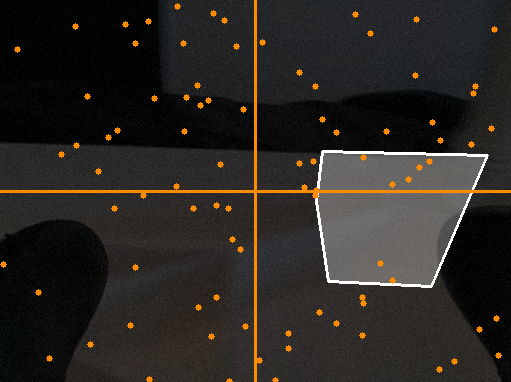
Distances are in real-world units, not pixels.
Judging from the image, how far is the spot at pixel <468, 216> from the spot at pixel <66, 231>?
64 mm
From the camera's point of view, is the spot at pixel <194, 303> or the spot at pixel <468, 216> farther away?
the spot at pixel <194, 303>
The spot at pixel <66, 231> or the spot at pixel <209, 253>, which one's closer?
the spot at pixel <66, 231>
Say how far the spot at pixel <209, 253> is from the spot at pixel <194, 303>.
25 mm
